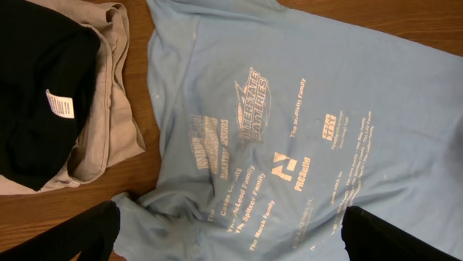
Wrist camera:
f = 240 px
- State the distance between the gripper fingertips and the black garment at pixel (48, 46). Reply in plain English.
- Right now, the black garment at pixel (48, 46) is 310 mm from the gripper tips.
- how far ahead along the gripper direction is the sky-blue T-shirt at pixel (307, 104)
Reply in plain English.
- The sky-blue T-shirt lies ahead of the gripper tips, along the gripper axis, by 298 mm.
- Does the end effector have to travel left to line up with the sky-blue T-shirt?
- No
